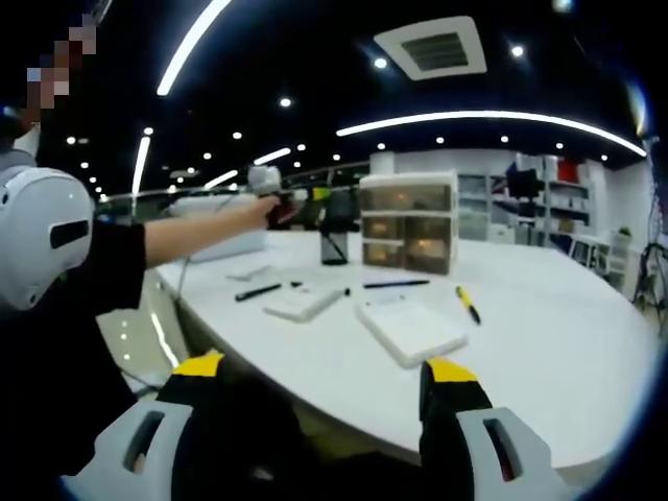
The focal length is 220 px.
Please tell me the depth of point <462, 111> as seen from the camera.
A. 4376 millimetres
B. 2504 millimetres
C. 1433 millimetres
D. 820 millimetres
B. 2504 millimetres
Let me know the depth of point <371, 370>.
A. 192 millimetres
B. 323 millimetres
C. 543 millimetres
A. 192 millimetres
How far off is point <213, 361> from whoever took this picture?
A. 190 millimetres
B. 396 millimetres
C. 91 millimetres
C. 91 millimetres
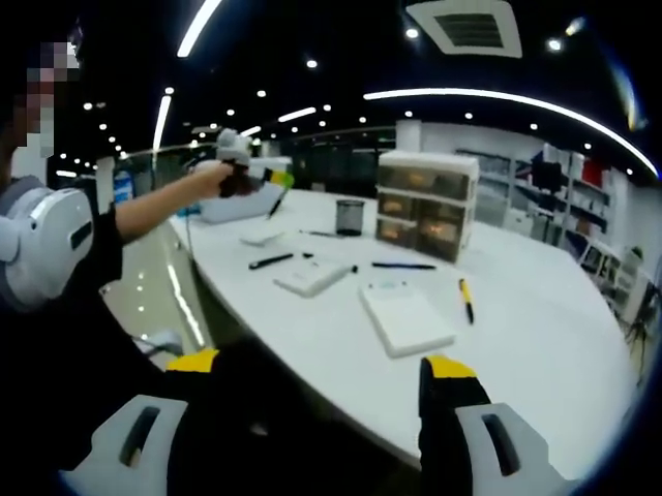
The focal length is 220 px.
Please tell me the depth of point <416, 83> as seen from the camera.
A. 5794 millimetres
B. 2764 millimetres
B. 2764 millimetres
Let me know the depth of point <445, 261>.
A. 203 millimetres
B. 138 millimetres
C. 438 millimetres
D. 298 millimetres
C. 438 millimetres
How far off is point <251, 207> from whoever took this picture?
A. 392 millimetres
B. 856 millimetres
B. 856 millimetres
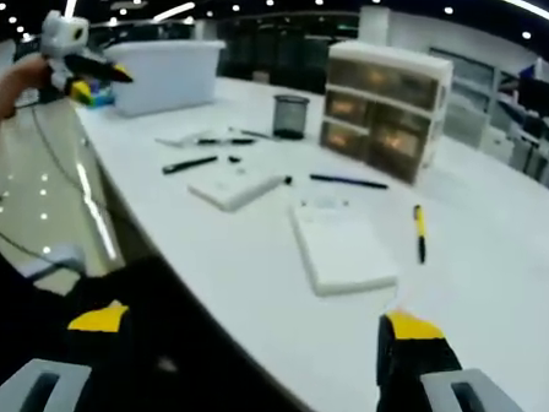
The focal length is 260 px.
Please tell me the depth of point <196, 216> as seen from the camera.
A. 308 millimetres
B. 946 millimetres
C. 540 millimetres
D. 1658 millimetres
A. 308 millimetres
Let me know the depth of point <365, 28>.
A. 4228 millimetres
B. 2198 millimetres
A. 4228 millimetres
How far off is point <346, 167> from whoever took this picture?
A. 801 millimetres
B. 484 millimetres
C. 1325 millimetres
B. 484 millimetres
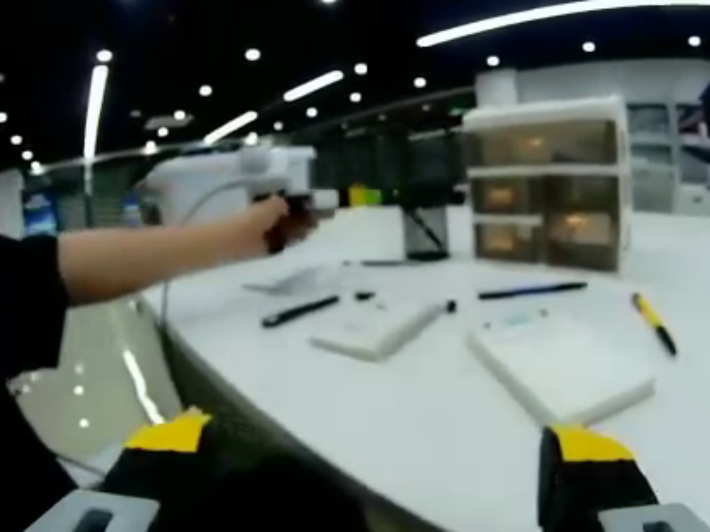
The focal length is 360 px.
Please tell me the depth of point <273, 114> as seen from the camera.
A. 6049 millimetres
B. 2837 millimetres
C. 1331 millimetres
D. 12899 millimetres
A. 6049 millimetres
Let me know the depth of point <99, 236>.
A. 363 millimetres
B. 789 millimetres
A. 363 millimetres
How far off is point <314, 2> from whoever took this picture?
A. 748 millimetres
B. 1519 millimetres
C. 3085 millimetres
C. 3085 millimetres
